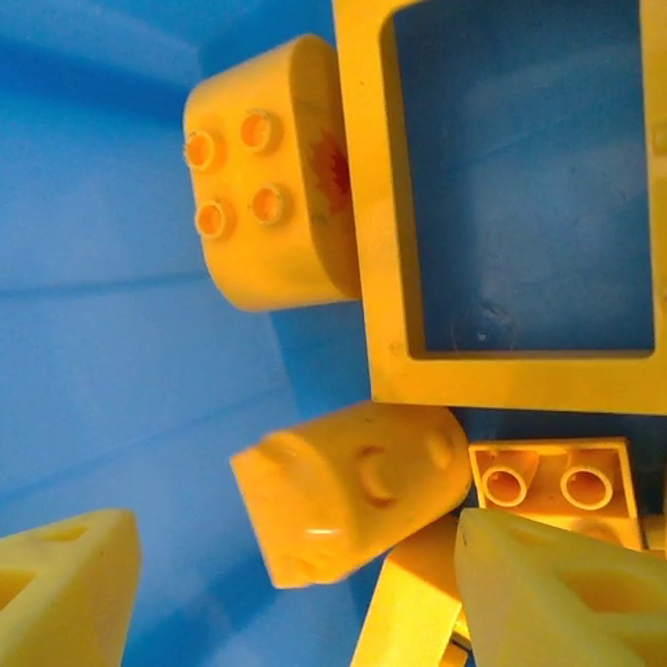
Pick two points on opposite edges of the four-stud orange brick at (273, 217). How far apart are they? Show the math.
True size ≈ 5.8 cm
Edges: (255, 57), (283, 307)
Size in pixels = √((283 − 255)² + (307 − 57)²) = 252 px
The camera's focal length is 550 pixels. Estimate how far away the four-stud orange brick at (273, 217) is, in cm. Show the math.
Depth = focal length × true size / size in pixels = 550 × 5.8 / 252 = 12.7 cm
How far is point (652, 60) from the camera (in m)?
0.088
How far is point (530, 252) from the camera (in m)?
0.127
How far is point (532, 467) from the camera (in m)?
0.117
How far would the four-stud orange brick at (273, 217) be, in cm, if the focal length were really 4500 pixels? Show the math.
Depth = focal length × true size / size in pixels = 4500 × 5.8 / 252 = 103.6 cm
